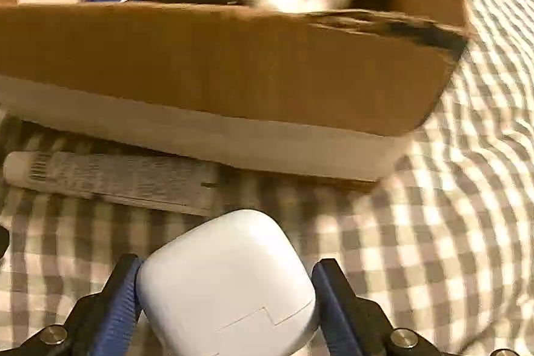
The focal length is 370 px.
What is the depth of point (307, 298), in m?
0.102
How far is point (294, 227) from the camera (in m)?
0.167
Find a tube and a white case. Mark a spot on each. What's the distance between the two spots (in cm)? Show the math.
Tube: pixel (115, 179), depth: about 18.2 cm
White case: pixel (230, 297), depth: about 10.2 cm
Offset in the image plane: about 6.5 cm
Depth offset = 18.2 - 10.2 = 8.0 cm
Straight-line distance = sqrt(offset in the image plane^2 + depth offset^2) = sqrt(6.5^2 + 8.0^2) = 10.3 cm
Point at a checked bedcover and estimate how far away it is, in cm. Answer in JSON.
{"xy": [533, 185], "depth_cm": 16.4}
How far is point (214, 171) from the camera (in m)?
0.183
